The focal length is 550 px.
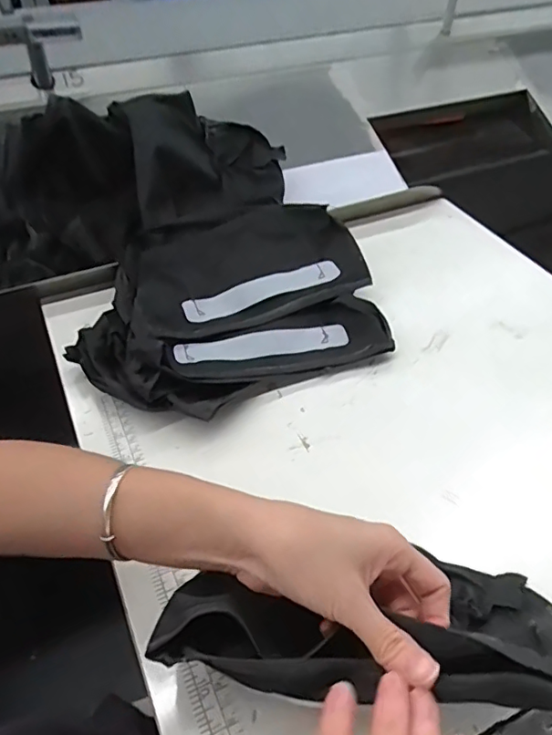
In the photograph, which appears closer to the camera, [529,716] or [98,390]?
[529,716]

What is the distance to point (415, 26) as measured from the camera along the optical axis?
1.04m

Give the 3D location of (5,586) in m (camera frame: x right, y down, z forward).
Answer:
(-0.507, 0.412, 1.023)

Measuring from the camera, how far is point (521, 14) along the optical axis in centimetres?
115.9

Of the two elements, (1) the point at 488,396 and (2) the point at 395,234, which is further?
(2) the point at 395,234

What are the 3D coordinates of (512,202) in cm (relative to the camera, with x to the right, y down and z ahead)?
(77.2, -53.8, 178.6)

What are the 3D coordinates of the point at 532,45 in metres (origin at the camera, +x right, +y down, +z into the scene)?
(0.512, -0.644, 1.089)

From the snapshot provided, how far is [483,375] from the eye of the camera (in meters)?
0.52

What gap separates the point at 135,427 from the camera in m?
0.47

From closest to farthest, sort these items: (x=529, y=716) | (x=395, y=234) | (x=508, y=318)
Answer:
(x=529, y=716), (x=508, y=318), (x=395, y=234)

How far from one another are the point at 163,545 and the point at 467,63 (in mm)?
1138

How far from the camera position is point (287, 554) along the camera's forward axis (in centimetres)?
27.6

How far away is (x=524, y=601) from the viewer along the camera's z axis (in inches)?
12.85

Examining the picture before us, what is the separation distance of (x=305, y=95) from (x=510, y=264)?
1.296ft

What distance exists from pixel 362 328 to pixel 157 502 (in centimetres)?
29.4

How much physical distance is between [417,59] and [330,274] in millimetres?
738

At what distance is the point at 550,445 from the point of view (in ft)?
1.66

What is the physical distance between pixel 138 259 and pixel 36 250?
0.15 m

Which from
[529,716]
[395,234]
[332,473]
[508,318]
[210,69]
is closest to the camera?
[529,716]

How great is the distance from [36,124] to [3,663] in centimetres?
95.8

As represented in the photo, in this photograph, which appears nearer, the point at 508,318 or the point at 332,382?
the point at 332,382

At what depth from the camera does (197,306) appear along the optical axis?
52.7cm

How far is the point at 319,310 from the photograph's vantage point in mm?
533
